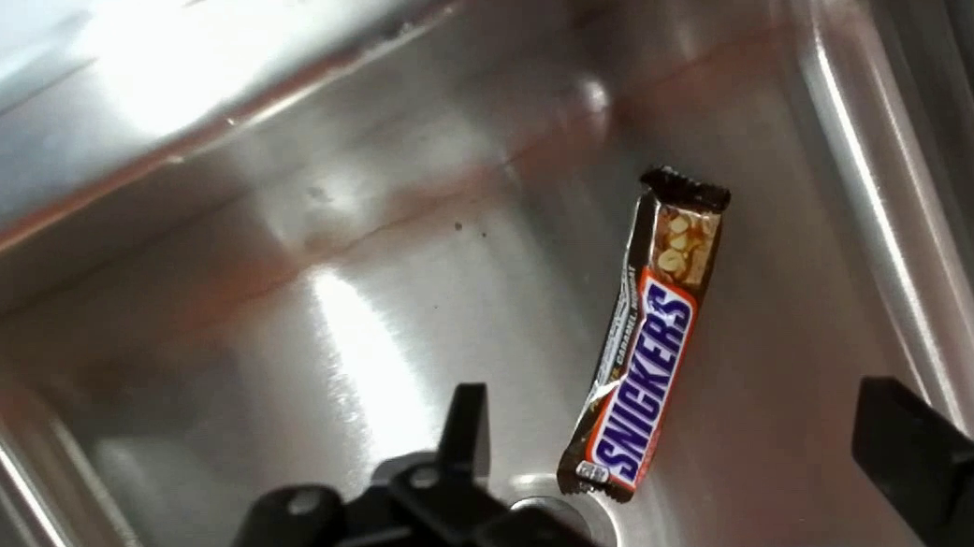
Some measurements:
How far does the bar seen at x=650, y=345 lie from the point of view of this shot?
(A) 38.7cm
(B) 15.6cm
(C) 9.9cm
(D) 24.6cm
(D)
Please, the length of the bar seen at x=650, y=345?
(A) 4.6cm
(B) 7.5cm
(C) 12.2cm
(C)
